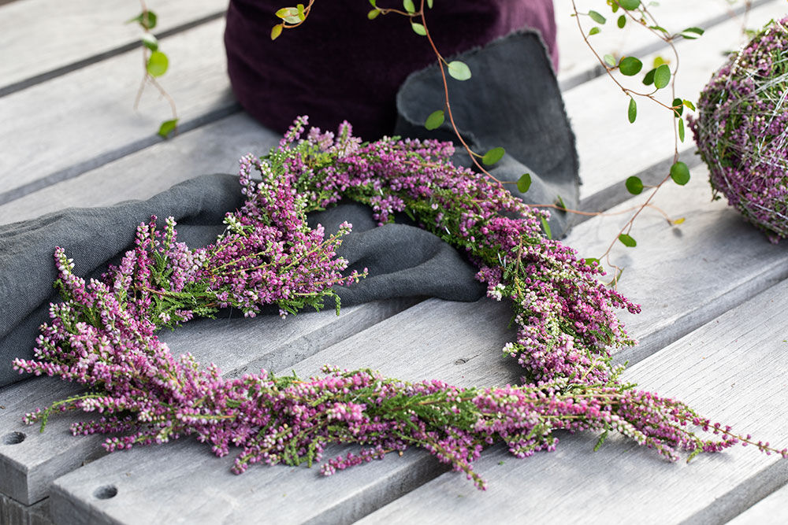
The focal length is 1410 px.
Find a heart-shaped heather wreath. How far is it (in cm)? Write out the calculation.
Location: (306, 277)
Edges: (53, 310), (786, 453)
Span in pixels = √((786 − 53)² + (453 − 310)²) = 747 px
Actual span ≈ 35.0 cm
Depth = focal length × actual span ÷ span in pixels = 1410 × 35.0 ÷ 747 = 66.1 cm
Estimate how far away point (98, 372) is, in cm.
63.5
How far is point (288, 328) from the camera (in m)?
0.701
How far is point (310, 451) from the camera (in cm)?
62.3
